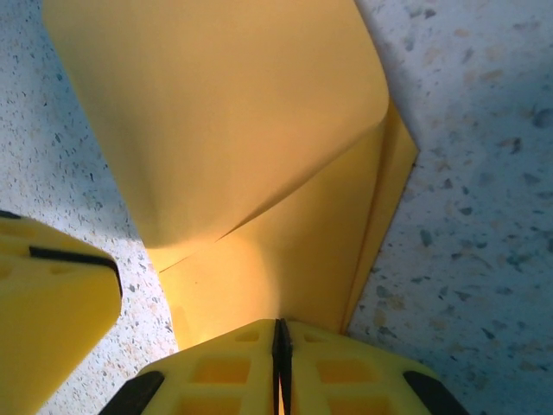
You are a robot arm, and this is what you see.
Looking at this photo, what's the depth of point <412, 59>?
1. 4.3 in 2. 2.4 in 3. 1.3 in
2.
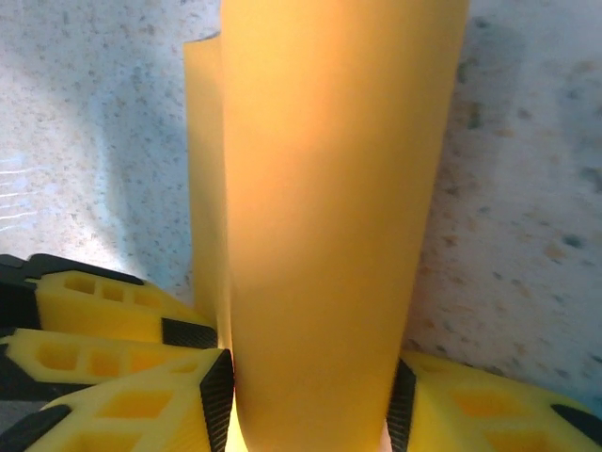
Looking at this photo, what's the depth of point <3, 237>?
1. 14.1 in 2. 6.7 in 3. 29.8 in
1.
